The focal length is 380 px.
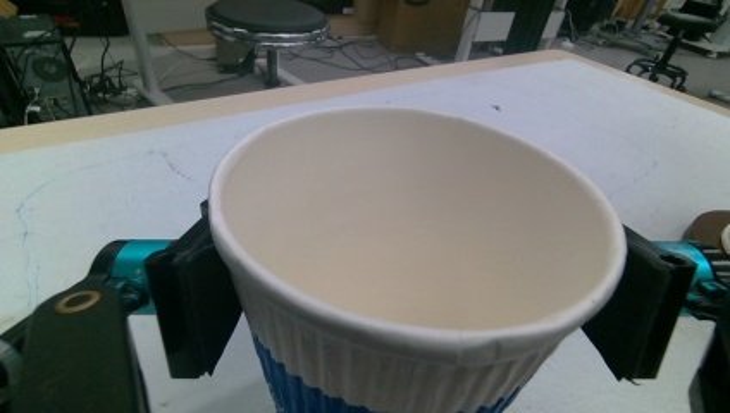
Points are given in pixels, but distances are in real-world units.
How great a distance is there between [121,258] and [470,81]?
0.387m

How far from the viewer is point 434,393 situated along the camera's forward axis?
0.059m

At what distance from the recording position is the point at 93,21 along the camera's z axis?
6.710 ft

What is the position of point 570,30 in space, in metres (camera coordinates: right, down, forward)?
(1.909, -1.638, 3.443)

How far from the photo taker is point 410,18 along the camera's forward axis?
7.837 ft

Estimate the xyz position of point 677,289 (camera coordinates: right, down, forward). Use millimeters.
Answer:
(55, 15, 65)

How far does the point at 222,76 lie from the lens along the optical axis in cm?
190.3

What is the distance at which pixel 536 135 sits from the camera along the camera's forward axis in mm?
316

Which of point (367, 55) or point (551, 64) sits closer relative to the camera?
point (551, 64)

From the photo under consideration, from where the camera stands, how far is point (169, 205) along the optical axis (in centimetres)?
20.1

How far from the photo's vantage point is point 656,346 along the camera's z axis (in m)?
0.070

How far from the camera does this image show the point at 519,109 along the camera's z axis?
0.355 metres

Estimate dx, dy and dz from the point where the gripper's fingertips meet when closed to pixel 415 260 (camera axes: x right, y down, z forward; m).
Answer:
(0.007, 0.010, 0.005)

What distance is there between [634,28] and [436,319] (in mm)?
4714

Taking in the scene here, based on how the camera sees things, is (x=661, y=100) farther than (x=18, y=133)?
Yes

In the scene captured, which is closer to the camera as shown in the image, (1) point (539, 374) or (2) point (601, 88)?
(1) point (539, 374)

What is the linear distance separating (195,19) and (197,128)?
5.136 feet

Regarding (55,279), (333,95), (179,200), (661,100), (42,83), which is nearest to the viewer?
(55,279)

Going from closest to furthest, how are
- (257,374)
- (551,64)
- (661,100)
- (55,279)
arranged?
1. (257,374)
2. (55,279)
3. (661,100)
4. (551,64)

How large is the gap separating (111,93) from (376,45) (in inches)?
65.30

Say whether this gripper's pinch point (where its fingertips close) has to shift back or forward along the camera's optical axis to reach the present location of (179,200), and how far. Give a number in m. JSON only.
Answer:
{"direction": "forward", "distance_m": 0.091}

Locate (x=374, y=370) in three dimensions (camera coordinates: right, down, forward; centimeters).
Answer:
(0.1, 2.5, 5.7)

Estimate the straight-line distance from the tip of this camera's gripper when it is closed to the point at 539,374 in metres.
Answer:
0.091

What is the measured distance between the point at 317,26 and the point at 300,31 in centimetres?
6.3

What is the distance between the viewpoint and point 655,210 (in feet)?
0.812

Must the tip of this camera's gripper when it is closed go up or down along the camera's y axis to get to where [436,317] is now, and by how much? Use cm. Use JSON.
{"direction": "down", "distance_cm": 2.4}

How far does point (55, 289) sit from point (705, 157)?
1.512 feet
